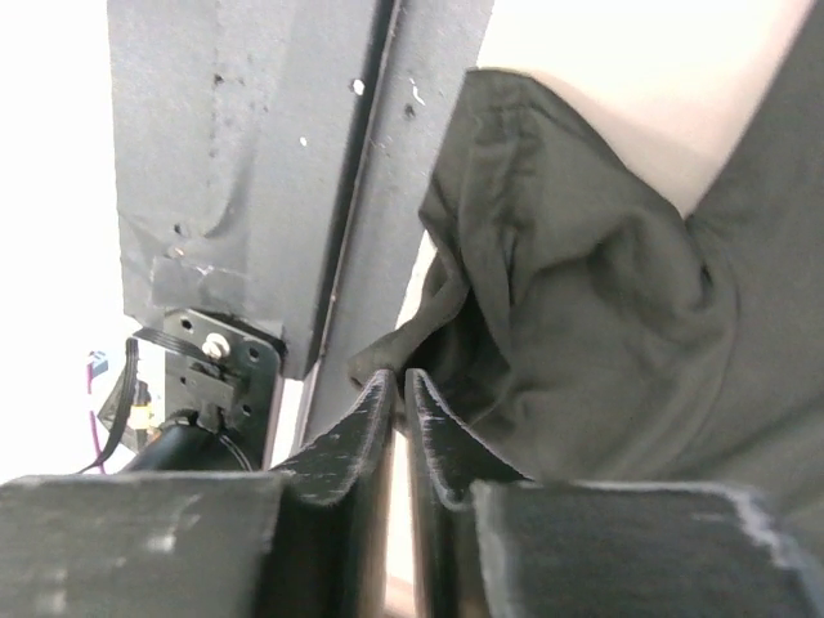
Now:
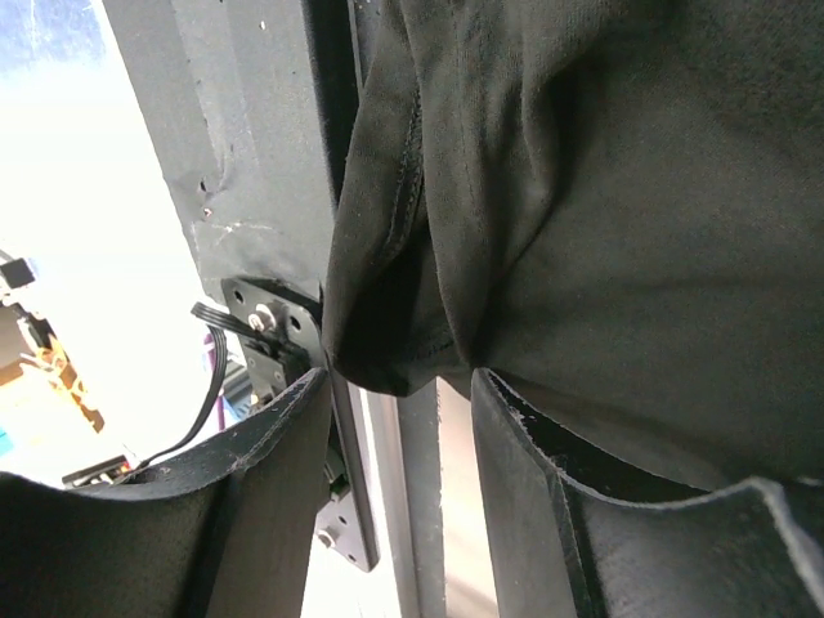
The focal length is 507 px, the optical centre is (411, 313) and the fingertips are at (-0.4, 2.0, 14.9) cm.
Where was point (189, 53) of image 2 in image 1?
[215, 132]
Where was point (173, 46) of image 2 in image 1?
[194, 120]
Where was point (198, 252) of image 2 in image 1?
[152, 283]
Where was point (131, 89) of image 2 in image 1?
[111, 128]
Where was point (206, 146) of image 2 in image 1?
[198, 200]
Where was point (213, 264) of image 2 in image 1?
[166, 294]
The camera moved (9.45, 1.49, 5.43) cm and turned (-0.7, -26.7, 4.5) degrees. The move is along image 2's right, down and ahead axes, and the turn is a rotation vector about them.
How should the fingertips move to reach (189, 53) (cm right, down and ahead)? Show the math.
In image 1: (215, 132)
Lens distortion: small
Without the rotation = (215, 132) rotated by (0.7, 26.7, -4.5) degrees = (447, 144)
Disparity in x = 447 − 189 = 258 px
Pixels from centre = 447 − 411 = 36 px
Depth = (focal length × move right − pixels from centre × move ahead) ÷ disparity = (507 × 9.45 − 36 × 5.43) ÷ 258 = (4791.15 − 195.48) ÷ 258 = 4595.67 ÷ 258 = 17.8 cm
Right of the camera ≈ -7.9 cm
Down from the camera ≈ -9.3 cm
Offset = (right, down, depth) − fingertips = (-7.9, -9.3, 17.8) − (-0.4, 2.0, 14.9) = (-7.5, -11.3, 2.9) cm
Is that point where the fingertips would close? no
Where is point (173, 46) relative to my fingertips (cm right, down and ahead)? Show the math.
In image 1: (194, 120)
Lens distortion: small
Without the rotation = (194, 120) rotated by (0.7, 26.7, -4.5) degrees = (428, 137)
Disparity in x = 428 − 173 = 255 px
Pixels from centre = 428 − 411 = 17 px
Depth = (focal length × move right − pixels from centre × move ahead) ÷ disparity = (507 × 9.45 − 17 × 5.43) ÷ 255 = (4791.15 − 92.31) ÷ 255 = 4698.84 ÷ 255 = 18.4 cm
Right of the camera ≈ -8.8 cm
Down from the camera ≈ -9.8 cm
Offset = (right, down, depth) − fingertips = (-8.8, -9.8, 18.4) − (-0.4, 2.0, 14.9) = (-8.4, -11.8, 3.5) cm
Is that point where the fingertips would close? no
